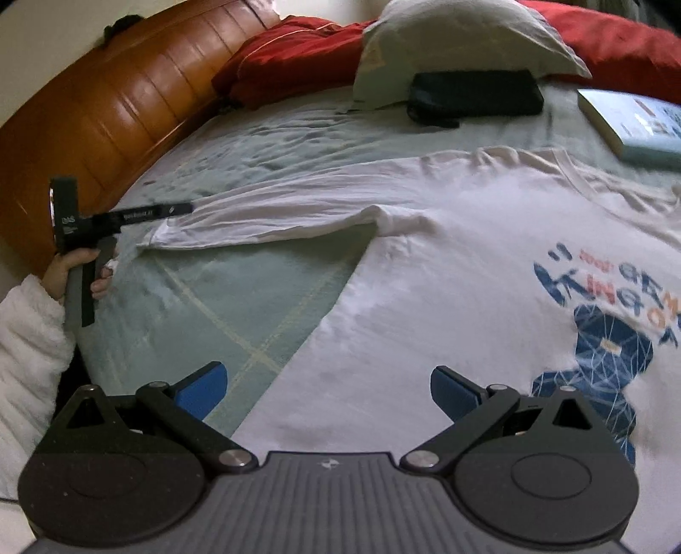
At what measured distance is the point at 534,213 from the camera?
227 millimetres

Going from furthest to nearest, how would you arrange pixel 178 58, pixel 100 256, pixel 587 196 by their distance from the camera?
pixel 178 58 → pixel 100 256 → pixel 587 196

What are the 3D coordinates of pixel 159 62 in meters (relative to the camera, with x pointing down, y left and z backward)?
(-0.850, 0.630, -0.817)

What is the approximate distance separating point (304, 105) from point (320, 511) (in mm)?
771

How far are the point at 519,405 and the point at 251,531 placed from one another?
0.08 meters

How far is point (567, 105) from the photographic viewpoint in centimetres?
31.9

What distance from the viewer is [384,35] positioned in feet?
1.50

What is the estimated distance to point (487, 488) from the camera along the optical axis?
0.04 m

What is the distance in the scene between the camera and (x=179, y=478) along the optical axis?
4.4cm

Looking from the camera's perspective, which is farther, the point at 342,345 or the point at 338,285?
the point at 338,285

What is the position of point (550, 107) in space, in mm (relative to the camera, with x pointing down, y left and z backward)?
(-277, -333, -328)

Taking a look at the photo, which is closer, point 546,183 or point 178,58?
point 546,183

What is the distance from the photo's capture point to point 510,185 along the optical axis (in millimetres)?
261

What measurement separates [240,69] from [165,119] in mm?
371

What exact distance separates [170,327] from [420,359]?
0.872 feet

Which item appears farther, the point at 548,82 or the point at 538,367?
the point at 548,82

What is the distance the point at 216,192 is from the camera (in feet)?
1.61

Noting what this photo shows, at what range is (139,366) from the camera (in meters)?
0.30

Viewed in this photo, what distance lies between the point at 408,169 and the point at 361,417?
27.6 centimetres

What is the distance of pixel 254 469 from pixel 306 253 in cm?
26.4

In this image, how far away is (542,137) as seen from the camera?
29.6cm

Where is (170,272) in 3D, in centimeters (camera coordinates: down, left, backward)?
(-2.7, 21.6, -39.1)

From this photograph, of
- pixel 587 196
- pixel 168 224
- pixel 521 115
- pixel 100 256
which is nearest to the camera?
pixel 587 196
